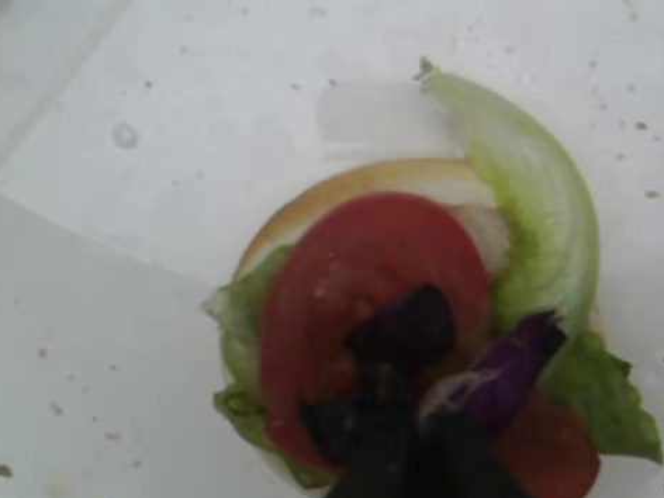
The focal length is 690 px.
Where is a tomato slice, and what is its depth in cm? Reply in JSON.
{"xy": [383, 245], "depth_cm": 14.6}
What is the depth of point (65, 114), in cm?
16.4
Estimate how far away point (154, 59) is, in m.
0.161
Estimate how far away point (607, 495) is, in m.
0.192
